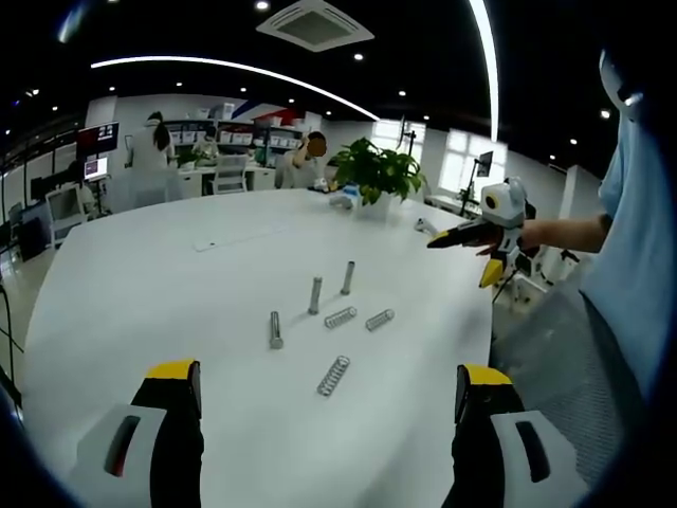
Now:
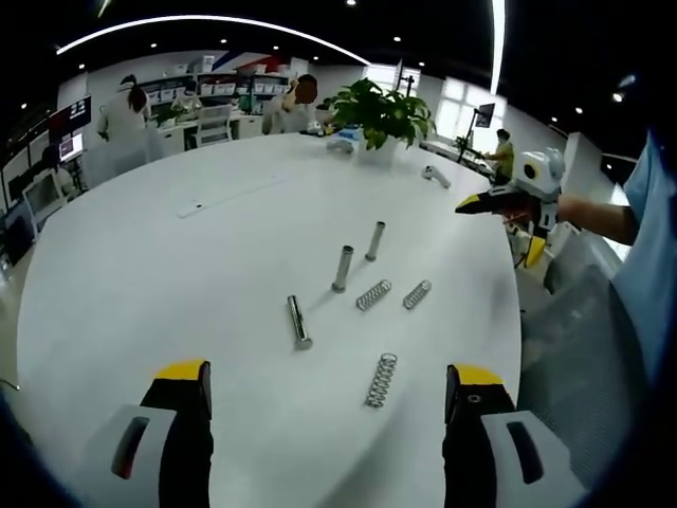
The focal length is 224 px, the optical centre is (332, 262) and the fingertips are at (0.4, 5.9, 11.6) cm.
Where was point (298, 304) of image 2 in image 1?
[279, 318]
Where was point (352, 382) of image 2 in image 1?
[310, 375]
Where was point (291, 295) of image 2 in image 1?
[274, 311]
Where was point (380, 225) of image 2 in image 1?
[350, 265]
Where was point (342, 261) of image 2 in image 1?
[314, 289]
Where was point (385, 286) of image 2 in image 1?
[351, 311]
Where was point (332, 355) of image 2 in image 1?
[299, 356]
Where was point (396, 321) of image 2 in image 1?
[357, 338]
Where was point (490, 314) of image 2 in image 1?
[454, 340]
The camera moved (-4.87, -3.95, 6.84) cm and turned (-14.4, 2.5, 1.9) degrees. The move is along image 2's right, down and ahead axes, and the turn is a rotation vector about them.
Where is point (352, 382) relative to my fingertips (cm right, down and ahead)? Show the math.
Same point in image 1: (310, 375)
Lens distortion: noticeable, but triangulation still works here
With the camera's turn undone = (310, 375) rotated by (14.4, -2.5, -1.9) degrees = (305, 312)
Shift in y = 312 - 382 = -70 px
Pixels from centre = 312 - 262 = 50 px
Depth = (focal length * move down - pixels from centre * move ahead) / shift = (224 * (-3.95) - 50 * 6.84) / (-70) = (-884.8 - 342) / (-70) = -1226.8 / (-70) = 17.5 cm
Right of the camera: about 1.8 cm
Down from the camera: about 10.4 cm
Offset = (right, down, depth) - fingertips = (1.8, 10.4, 17.5) - (0.4, 5.9, 11.6) = (1.4, 4.5, 5.9) cm
Is that point where the fingertips would close? no
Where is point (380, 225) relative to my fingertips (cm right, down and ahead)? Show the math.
Same point in image 1: (350, 265)
Lens distortion: small
With the camera's turn undone = (350, 265) rotated by (14.4, -2.5, -1.9) degrees = (340, 207)
Shift in x = 340 - 380 = -40 px
Pixels from centre = 340 - 332 = 8 px
Depth = (focal length * move right - pixels from centre * move ahead) / shift = (224 * (-4.87) - 8 * 6.84) / (-40) = (-1090.88 - 54.72) / (-40) = -1145.6 / (-40) = 28.6 cm
Right of the camera: about 6.3 cm
Down from the camera: about -4.8 cm
Offset = (right, down, depth) - fingertips = (6.3, -4.8, 28.6) - (0.4, 5.9, 11.6) = (5.9, -10.7, 17.0) cm
Is that point where the fingertips would close? no
